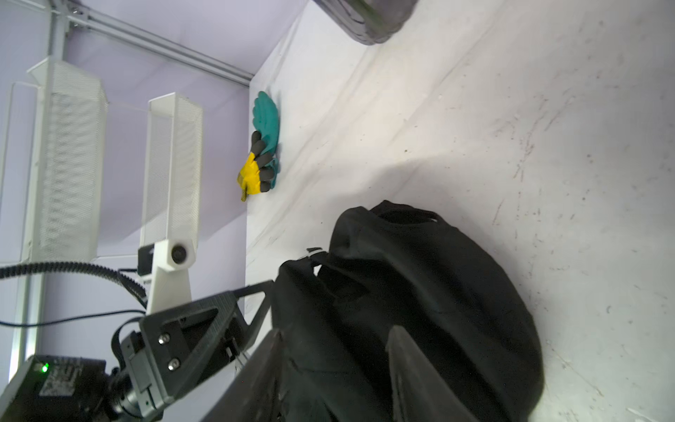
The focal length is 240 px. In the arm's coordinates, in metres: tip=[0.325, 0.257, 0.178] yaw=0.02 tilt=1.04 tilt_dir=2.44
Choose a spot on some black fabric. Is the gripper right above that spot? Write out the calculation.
Black fabric: at (420, 292)
Spot straight below the gripper: (466, 301)
Error right in the image ≈ -0.022 m
Error up in the image ≈ 0.004 m
Image right, in the arm's axes = (cos(yaw), sin(yaw)) = (cos(0.02), sin(0.02)) = (1.000, 0.020)
Image up, in the arm's axes = (-sin(yaw), cos(yaw)) = (-0.020, 1.000)
Move = error right * image right + error up * image up = -0.022 * (1.000, 0.020) + 0.004 * (-0.020, 1.000) = (-0.022, 0.004) m
New position = tip + move = (0.325, 0.257) + (-0.022, 0.004) = (0.303, 0.261) m
Length of the move = sqrt((-0.022)^2 + 0.004^2) = 0.022 m
Lined up (within 0.02 m)? 0.022 >= 0.02, so no
